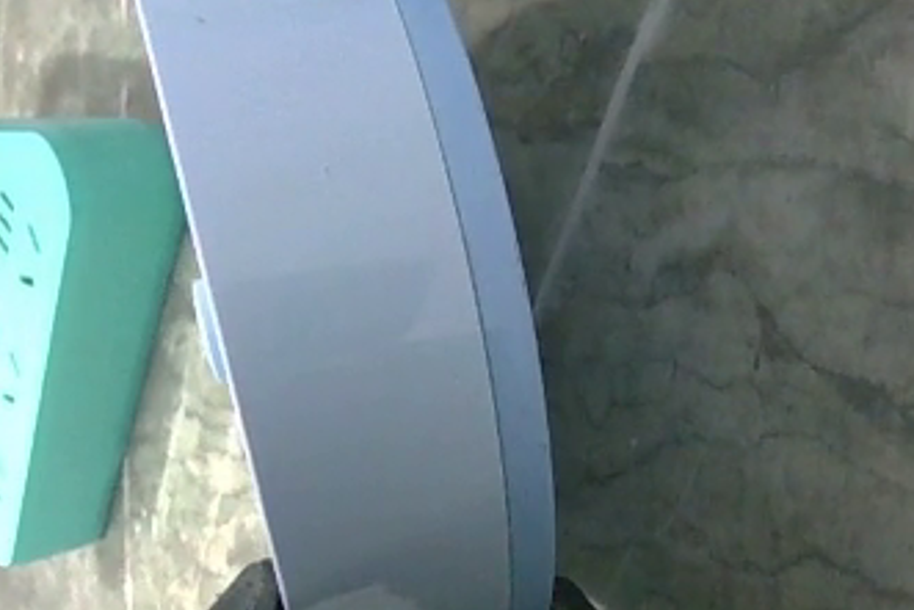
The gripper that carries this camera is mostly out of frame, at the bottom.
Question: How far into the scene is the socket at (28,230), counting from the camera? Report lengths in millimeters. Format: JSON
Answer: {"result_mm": 255}

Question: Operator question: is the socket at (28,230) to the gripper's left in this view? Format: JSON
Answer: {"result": true}

